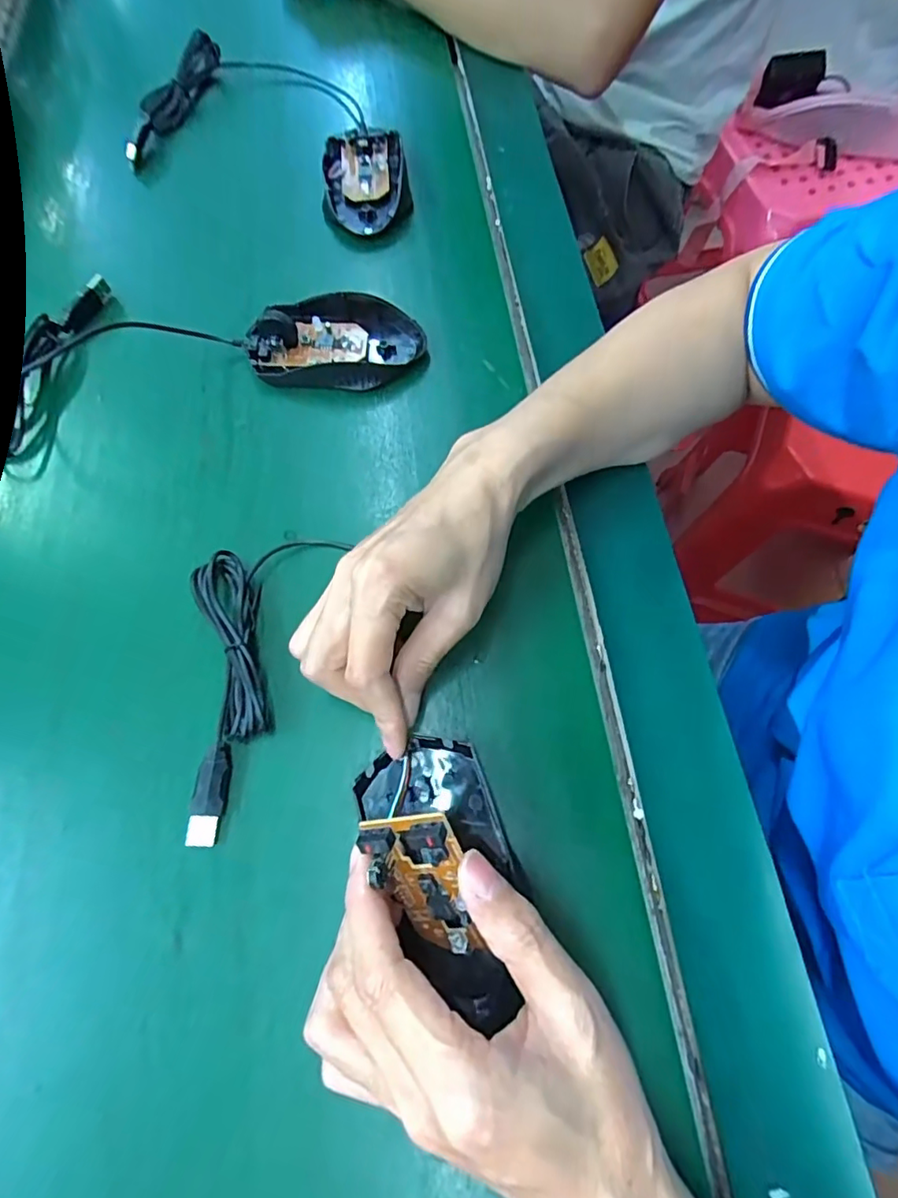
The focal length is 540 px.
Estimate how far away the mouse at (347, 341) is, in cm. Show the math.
Edges: (244, 339), (427, 340)
Actual size ≈ 11.8 cm
Size in pixels = √((427 − 244)² + (340 − 339)²) = 183 px
Depth = focal length × actual size ÷ size in pixels = 540 × 11.8 ÷ 183 = 34.8 cm
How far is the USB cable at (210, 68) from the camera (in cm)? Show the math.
Edges: (126, 156), (364, 113)
Actual size ≈ 20.5 cm
Size in pixels = √((364 − 126)² + (156 − 113)²) = 242 px
Depth = focal length × actual size ÷ size in pixels = 540 × 20.5 ÷ 242 = 45.7 cm
